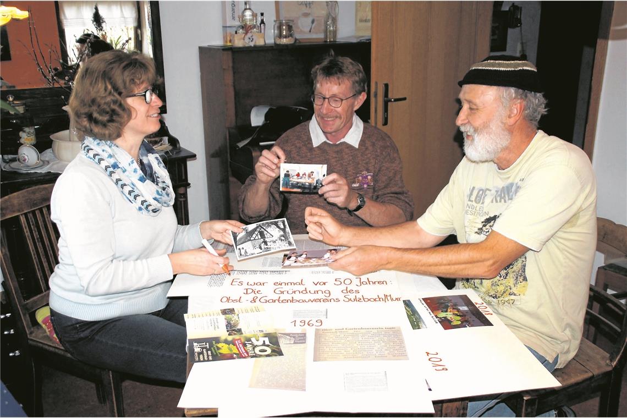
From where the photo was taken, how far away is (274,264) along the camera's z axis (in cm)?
186

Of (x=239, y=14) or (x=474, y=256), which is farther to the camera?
(x=239, y=14)

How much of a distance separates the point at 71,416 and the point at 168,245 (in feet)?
3.54

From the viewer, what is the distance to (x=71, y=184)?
1.71m

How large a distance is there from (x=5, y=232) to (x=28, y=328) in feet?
2.59

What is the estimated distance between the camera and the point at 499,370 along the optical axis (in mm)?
1265

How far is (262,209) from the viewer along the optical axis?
2477 millimetres

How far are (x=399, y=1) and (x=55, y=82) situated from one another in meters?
2.13

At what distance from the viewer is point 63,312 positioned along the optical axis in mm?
1846

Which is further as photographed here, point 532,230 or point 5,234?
point 5,234

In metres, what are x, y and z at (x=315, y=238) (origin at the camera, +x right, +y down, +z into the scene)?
(0.01, 0.11, 2.00)

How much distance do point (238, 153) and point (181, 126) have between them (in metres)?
0.59

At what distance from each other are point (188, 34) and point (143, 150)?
168 centimetres

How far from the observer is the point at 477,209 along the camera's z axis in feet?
6.03

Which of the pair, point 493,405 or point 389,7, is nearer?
point 493,405

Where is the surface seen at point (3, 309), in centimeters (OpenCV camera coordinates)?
(-147, 48, 254)

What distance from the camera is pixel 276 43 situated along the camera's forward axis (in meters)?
3.52

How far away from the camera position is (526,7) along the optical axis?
201 inches

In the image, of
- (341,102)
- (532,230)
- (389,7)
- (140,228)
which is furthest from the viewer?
(389,7)

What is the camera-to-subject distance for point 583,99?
484 centimetres

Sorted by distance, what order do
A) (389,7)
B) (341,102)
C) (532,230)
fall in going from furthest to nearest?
(389,7)
(341,102)
(532,230)

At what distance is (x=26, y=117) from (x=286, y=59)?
63.9 inches

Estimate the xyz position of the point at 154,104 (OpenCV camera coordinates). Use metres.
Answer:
(-0.59, -0.38, 1.98)
